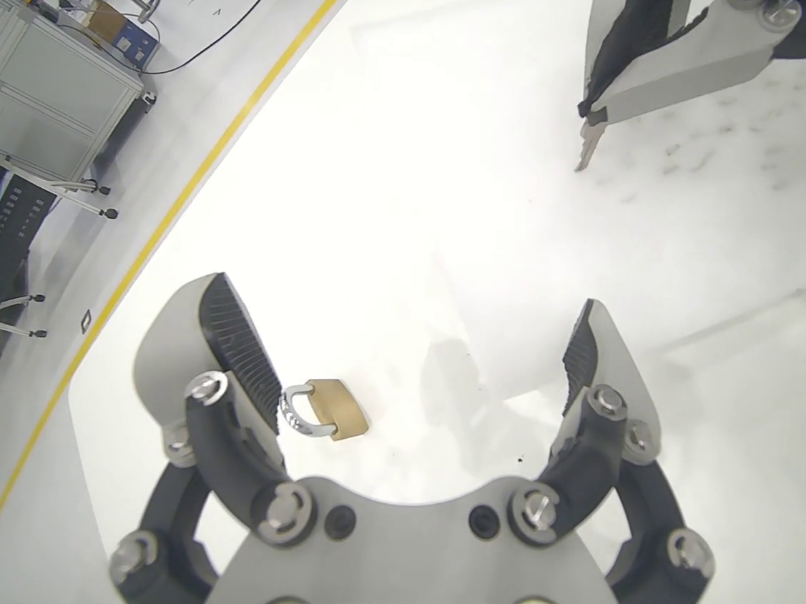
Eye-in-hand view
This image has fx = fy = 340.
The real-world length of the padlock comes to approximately 0.043 m.
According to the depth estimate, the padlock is 0.227 m from the camera.
